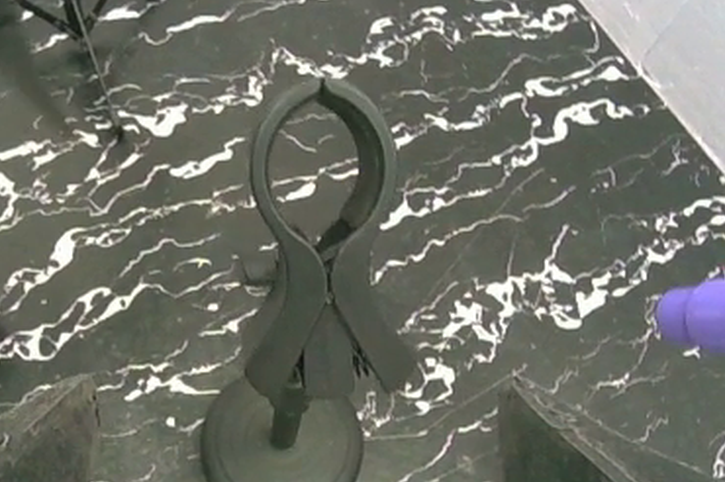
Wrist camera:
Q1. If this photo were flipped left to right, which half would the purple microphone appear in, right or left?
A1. Left.

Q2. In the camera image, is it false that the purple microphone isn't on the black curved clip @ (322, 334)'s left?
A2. No.

